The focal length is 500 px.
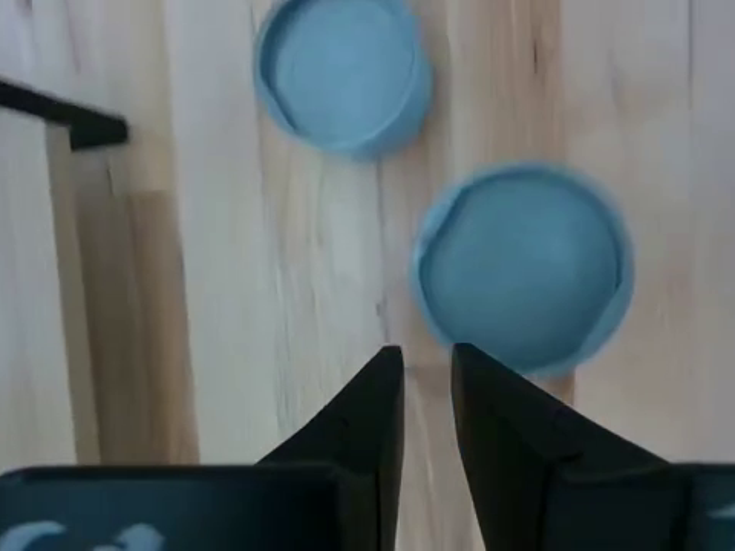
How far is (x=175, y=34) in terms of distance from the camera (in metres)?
0.236

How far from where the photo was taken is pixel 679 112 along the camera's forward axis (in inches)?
7.20

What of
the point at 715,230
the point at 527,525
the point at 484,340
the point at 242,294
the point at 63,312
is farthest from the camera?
the point at 242,294

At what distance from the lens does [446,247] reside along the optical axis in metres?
0.157

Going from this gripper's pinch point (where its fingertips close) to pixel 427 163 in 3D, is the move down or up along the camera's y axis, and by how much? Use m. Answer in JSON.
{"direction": "up", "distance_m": 0.068}

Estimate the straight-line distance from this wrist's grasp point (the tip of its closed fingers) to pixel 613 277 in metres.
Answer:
0.069

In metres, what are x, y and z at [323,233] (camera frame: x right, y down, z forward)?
(-0.019, -0.019, 0.223)

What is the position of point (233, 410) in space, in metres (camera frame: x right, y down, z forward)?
(-0.065, 0.066, 0.241)

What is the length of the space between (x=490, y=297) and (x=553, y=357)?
0.085ft

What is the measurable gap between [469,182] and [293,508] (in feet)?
0.413

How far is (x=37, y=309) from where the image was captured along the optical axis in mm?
208

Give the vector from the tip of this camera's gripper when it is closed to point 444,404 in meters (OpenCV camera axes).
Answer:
(0.021, 0.036, 0.105)

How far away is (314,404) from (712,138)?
0.196 m

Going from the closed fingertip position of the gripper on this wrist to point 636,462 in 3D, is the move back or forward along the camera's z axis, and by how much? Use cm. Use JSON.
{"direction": "back", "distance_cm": 5.3}

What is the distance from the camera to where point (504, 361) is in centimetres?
15.2

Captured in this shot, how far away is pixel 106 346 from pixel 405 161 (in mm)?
180

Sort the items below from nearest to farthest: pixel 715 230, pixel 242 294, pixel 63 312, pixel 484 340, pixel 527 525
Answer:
pixel 527 525
pixel 484 340
pixel 715 230
pixel 63 312
pixel 242 294

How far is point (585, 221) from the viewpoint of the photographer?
143mm

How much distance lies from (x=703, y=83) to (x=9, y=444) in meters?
0.318

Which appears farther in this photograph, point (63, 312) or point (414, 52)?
point (63, 312)

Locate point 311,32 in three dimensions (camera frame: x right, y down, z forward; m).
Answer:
(-0.020, -0.087, 0.179)

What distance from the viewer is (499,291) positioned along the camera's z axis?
6.07 inches

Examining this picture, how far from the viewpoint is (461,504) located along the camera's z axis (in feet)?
0.706

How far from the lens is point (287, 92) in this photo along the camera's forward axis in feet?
0.598

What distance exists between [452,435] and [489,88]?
0.147 m

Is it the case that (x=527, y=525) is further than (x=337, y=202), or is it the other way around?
(x=337, y=202)

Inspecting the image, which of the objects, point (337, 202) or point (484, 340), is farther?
point (337, 202)
